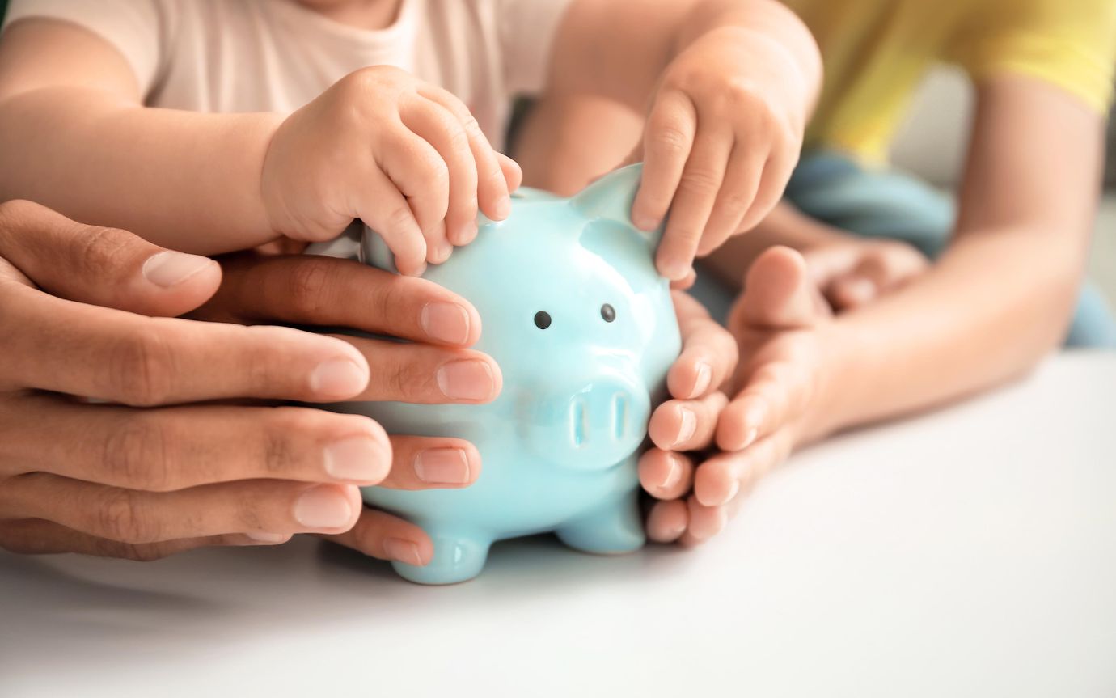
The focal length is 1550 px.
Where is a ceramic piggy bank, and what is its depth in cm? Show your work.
Pixel: (551, 380)
Endpoints: (475, 574), (608, 175)
Size in pixels = √((608 - 475)² + (574 - 175)²) = 421 px
Actual size ≈ 13.0 cm
Depth = focal length · actual size / size in pixels = 1550 · 13.0 / 421 = 47.9 cm
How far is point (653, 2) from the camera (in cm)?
62.0
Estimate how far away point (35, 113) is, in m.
0.507
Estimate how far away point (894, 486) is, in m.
0.586
